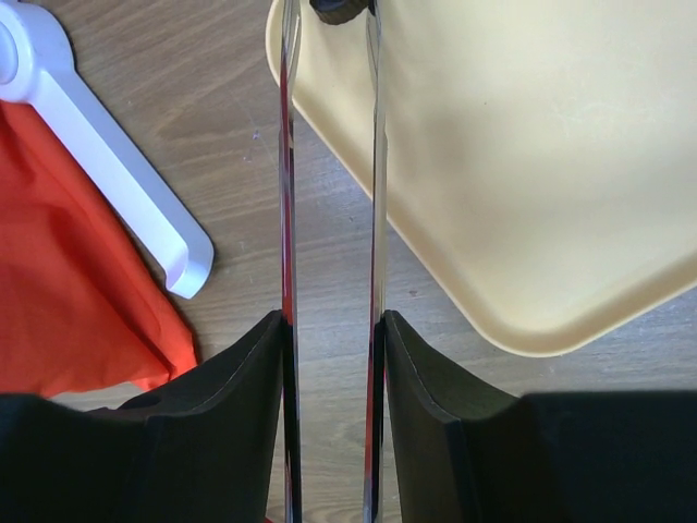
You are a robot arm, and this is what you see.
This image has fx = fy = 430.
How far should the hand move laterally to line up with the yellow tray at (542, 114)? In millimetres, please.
It's 92 mm right.
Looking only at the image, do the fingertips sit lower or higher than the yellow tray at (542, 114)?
In the image, the fingertips appear lower than the yellow tray at (542, 114).
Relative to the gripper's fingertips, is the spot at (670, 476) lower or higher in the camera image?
In the camera image, the spot at (670, 476) appears lower than the gripper's fingertips.
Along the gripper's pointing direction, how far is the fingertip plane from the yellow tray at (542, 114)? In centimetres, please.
Close to 9.0 cm.
